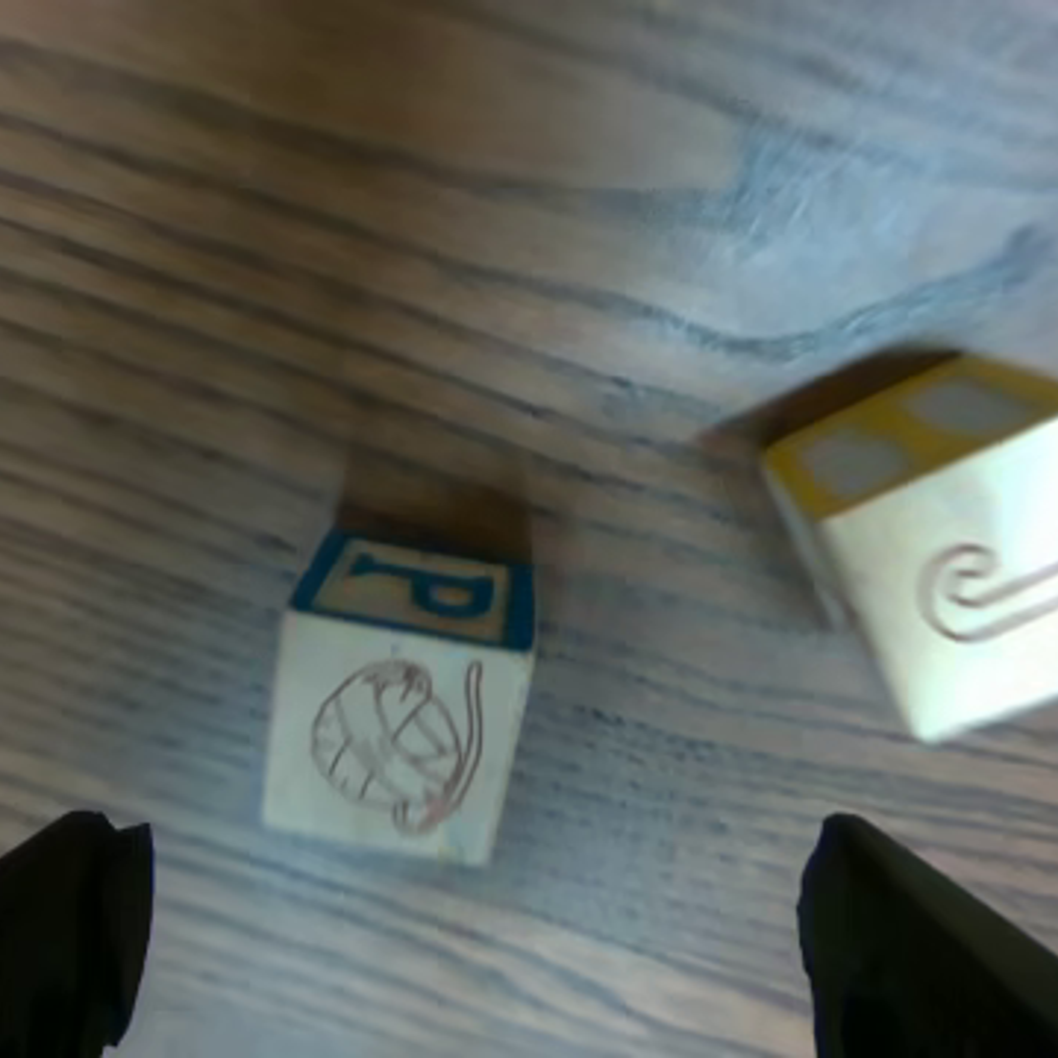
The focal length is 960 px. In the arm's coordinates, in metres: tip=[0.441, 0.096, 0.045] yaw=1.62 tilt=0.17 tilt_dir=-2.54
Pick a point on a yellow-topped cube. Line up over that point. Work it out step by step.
Yellow-topped cube: at (974, 559)
Where the gripper would land: (449, 767)
Error right in the picture ~ 0.055 m
Error up in the picture ~ 0.029 m
Picture right, in the arm's axes = (cos(yaw), sin(yaw)) = (cos(1.62), sin(1.62)) = (-0.049, 0.999)
Picture up, in the arm's axes = (-sin(yaw), cos(yaw)) = (-0.999, -0.049)
Move = error right * picture right + error up * picture up = 0.055 * (-0.049, 0.999) + 0.029 * (-0.999, -0.049) = (-0.032, 0.054) m
Target = tip + move = (0.441, 0.096) + (-0.032, 0.054) = (0.409, 0.150) m
Distance to move = sqrt((-0.032)**2 + 0.054**2) = 0.063 m
Lined up before moving (within 0.02 m)? 0.063 >= 0.02, so no
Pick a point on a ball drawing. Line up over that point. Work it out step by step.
Ball drawing: at (404, 706)
Where the gripper would land: (449, 767)
Error right in the picture ~ -0.006 m
Error up in the picture ~ 0.008 m
Picture right, in the arm's axes = (cos(yaw), sin(yaw)) = (cos(1.62), sin(1.62)) = (-0.049, 0.999)
Picture up, in the arm's axes = (-sin(yaw), cos(yaw)) = (-0.999, -0.049)
Move = error right * picture right + error up * picture up = -0.006 * (-0.049, 0.999) + 0.008 * (-0.999, -0.049) = (-0.008, -0.006) m
Target = tip + move = (0.441, 0.096) + (-0.008, -0.006) = (0.433, 0.090) m
Distance to move = sqrt((-0.008)**2 + (-0.006)**2) = 0.010 m
Lined up before moving (within 0.02 m)? 0.010 < 0.02, so yes
